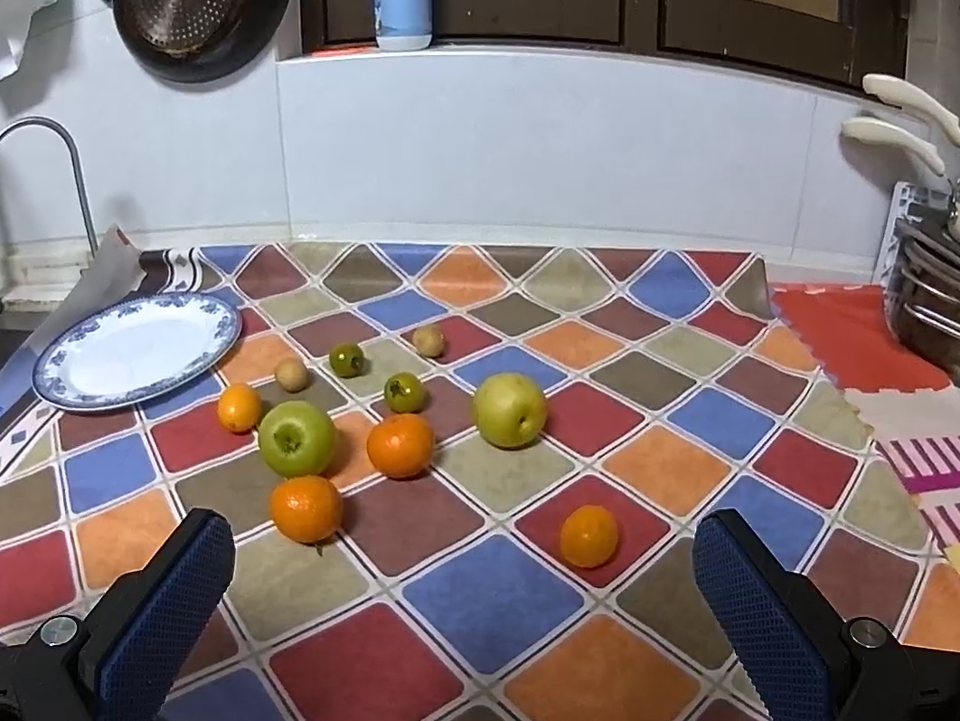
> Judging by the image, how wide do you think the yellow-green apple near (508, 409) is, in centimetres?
~4.9 centimetres
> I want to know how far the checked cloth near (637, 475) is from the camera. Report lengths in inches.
~13.3 inches
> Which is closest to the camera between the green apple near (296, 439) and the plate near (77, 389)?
the green apple
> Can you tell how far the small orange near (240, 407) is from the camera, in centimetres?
~36.3 centimetres
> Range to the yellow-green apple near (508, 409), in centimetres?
~34.3 centimetres
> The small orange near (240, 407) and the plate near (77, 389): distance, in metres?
~0.192 metres
